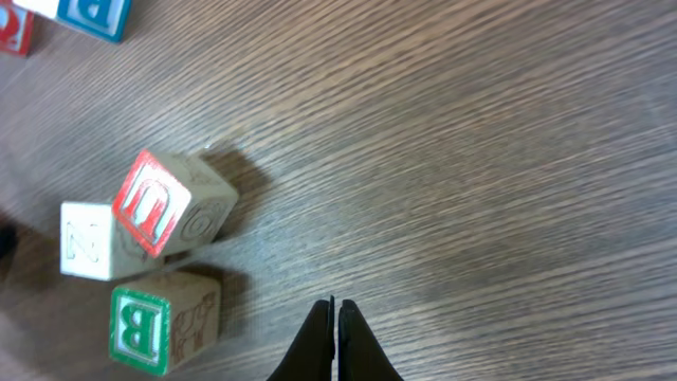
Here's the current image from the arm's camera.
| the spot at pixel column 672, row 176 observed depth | 10.0 cm |
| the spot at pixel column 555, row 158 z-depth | 11.0 cm |
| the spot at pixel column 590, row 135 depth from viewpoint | 10.7 cm |
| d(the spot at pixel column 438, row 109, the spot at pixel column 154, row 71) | 13.2 cm |
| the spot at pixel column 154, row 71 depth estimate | 16.3 cm |
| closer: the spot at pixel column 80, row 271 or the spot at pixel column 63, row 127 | the spot at pixel column 80, row 271 |
